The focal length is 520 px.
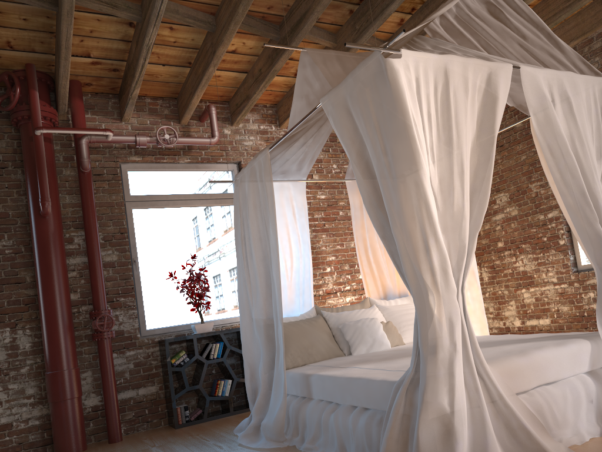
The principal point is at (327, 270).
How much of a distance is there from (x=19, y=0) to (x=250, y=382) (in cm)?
324

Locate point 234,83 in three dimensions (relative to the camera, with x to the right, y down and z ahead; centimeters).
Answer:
(-98, -198, 547)

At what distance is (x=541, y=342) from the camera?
10.7 feet

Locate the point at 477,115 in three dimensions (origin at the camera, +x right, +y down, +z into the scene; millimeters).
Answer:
(795, -825, 2757)

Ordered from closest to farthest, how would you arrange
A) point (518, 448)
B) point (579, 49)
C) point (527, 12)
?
point (518, 448)
point (527, 12)
point (579, 49)

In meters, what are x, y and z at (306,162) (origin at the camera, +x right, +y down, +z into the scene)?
(-0.18, -0.95, 4.54)

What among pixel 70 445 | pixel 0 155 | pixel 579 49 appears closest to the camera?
pixel 70 445

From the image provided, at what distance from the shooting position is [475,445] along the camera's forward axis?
7.72ft

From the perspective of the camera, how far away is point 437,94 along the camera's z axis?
2602 mm

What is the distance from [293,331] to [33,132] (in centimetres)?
283

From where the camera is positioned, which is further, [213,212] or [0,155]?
[213,212]

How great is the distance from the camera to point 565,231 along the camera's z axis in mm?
5681

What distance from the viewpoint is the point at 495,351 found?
3.12 metres

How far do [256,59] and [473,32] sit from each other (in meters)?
2.42

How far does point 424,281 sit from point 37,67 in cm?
414

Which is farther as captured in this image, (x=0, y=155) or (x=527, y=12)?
(x=0, y=155)

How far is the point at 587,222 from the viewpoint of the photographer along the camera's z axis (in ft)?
10.2

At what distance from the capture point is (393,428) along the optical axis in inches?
97.3

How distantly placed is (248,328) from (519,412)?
7.61 feet

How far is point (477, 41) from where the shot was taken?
135 inches

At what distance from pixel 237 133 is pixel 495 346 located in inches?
152

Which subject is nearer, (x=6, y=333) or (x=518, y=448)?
(x=518, y=448)

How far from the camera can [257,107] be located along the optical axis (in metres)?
6.04
